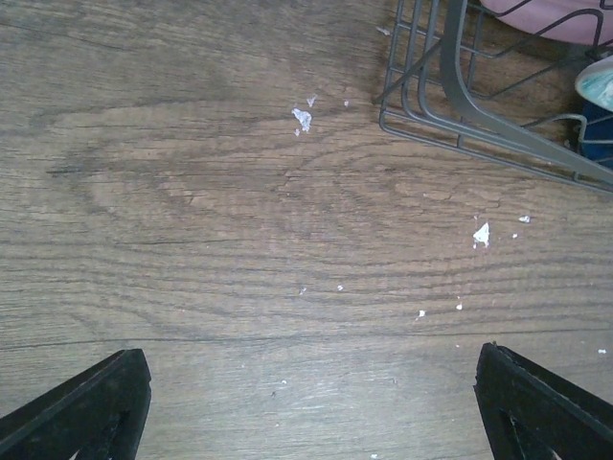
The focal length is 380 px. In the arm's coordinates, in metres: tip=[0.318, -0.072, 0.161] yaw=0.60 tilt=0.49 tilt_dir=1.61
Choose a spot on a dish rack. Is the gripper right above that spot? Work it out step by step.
Dish rack: pixel (480, 88)
Spot straight below the gripper: (248, 283)
Gap right in the picture ≈ 0.176 m
Gap up in the picture ≈ 0.139 m
Picture right, in the arm's axes = (cos(yaw), sin(yaw)) = (cos(0.60), sin(0.60)) = (0.825, 0.565)
Picture up, in the arm's axes = (-sin(yaw), cos(yaw)) = (-0.565, 0.825)
Move = gap right × picture right + gap up × picture up = 0.176 × (0.825, 0.565) + 0.139 × (-0.565, 0.825) = (0.067, 0.214) m
Target = tip + move = (0.318, -0.072) + (0.067, 0.214) = (0.385, 0.142) m
Distance to move = √(0.067² + 0.214²) = 0.224 m
Lined up (within 0.02 m)? 0.224 ≥ 0.02, so no
